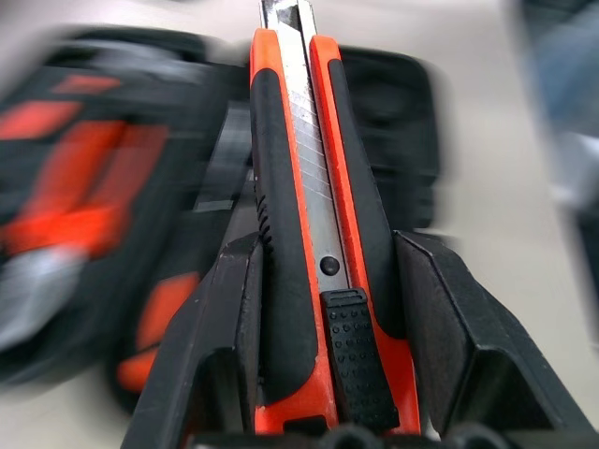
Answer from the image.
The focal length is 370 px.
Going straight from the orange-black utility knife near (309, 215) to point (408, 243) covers 3 centimeters.
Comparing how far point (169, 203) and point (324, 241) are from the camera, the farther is point (169, 203).
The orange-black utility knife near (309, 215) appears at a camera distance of 10 centimeters.
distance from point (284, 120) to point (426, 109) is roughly 14 centimeters
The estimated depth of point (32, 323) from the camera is 15 centimeters.
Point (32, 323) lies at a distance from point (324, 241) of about 13 centimeters.
